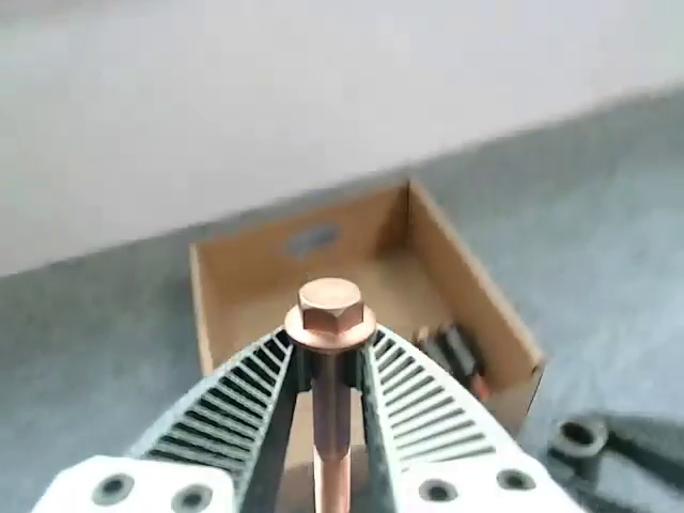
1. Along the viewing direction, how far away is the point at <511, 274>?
40.5 centimeters
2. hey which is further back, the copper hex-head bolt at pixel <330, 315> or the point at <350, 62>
the point at <350, 62>
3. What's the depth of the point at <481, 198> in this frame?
47.6 centimeters
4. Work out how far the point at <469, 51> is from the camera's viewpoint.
46.5 centimeters
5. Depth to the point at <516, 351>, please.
27.2 centimeters
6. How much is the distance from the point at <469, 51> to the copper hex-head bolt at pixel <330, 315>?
43.3 centimeters
